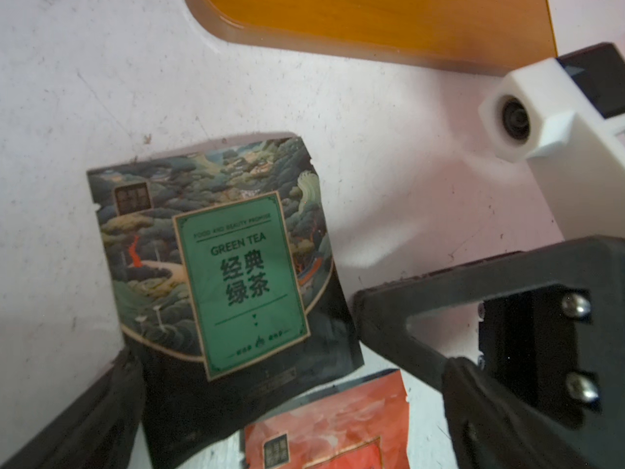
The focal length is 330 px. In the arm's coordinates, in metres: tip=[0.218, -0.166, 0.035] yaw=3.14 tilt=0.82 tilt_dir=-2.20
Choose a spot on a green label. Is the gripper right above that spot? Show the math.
Green label: at (233, 238)
Spot straight below the gripper: (260, 356)
Offset right in the picture ≈ -0.011 m
Offset up in the picture ≈ 0.037 m
Picture right, in the arm's axes = (cos(yaw), sin(yaw)) = (cos(3.14), sin(3.14)) = (-1.000, 0.002)
Picture up, in the arm's axes = (-sin(yaw), cos(yaw)) = (-0.002, -1.000)
Move = offset right × picture right + offset up × picture up = -0.011 × (-1.000, 0.002) + 0.037 × (-0.002, -1.000) = (0.011, -0.037) m
Target = tip + move = (0.218, -0.166) + (0.011, -0.037) = (0.229, -0.203) m
Length of the move = √(0.011² + (-0.037)²) = 0.039 m
Lined up (within 0.02 m)? 0.039 ≥ 0.02, so no
